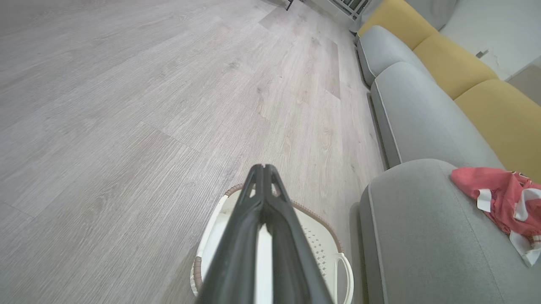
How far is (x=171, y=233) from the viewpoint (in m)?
0.46

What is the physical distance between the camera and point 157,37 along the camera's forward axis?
83.5 centimetres

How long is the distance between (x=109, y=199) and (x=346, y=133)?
106.0 centimetres

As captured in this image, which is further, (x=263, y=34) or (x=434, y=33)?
(x=434, y=33)

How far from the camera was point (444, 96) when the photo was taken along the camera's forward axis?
1.29 m

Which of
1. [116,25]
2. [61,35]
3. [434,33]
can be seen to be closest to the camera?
[61,35]

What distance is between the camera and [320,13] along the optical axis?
290.2cm

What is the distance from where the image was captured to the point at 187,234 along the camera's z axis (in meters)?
0.47

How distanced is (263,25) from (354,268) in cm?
156.6

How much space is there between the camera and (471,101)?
150.1cm

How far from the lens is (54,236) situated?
0.36m

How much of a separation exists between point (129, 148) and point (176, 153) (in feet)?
0.36

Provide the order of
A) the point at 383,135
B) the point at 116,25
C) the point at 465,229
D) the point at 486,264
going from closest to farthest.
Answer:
the point at 486,264 → the point at 465,229 → the point at 116,25 → the point at 383,135

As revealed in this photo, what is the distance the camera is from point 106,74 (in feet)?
2.02

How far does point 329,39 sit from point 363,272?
2287 millimetres

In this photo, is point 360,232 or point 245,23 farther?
point 245,23

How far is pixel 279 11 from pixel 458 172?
1971 millimetres

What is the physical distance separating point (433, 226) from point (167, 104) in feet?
2.65

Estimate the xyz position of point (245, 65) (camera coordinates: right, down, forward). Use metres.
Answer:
(-0.118, -0.402, 1.038)

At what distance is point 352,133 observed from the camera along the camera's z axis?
118.2 centimetres

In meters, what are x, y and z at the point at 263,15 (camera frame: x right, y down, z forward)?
(-0.046, -1.031, 1.627)

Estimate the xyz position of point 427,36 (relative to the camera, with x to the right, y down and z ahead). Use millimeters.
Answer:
(1904, -1300, 2388)

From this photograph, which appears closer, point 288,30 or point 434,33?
point 288,30
